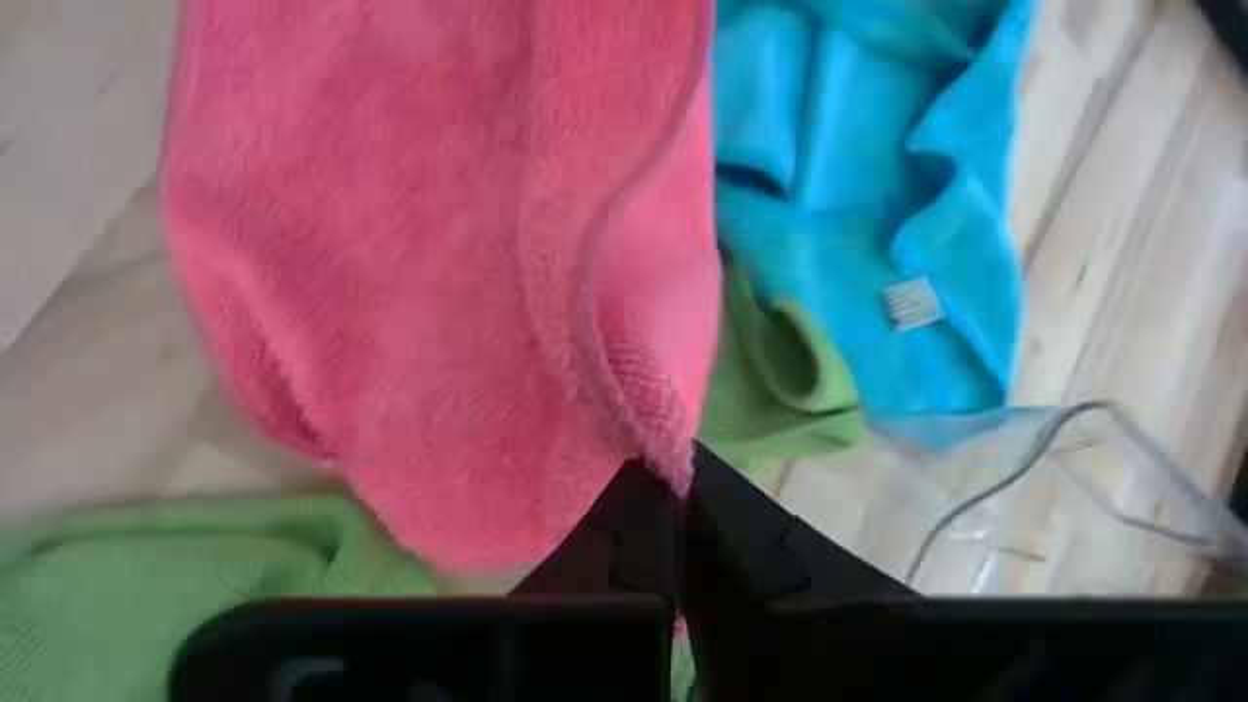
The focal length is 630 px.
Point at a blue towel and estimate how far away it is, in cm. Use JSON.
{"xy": [864, 84], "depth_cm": 27.8}
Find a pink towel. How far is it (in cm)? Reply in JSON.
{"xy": [439, 155], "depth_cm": 19.7}
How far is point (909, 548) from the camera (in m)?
0.300
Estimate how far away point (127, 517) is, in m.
0.173
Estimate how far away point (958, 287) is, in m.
0.289
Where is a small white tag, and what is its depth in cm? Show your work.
Position in the image: (911, 303)
Opposite edges: (905, 281), (920, 326)
Span in the image = √((920 − 905)² + (326 − 281)²) = 47 px
Physical span ≈ 2.1 cm
Distance = focal length × physical span / span in the image = 630 × 2.1 / 47 = 28.1 cm
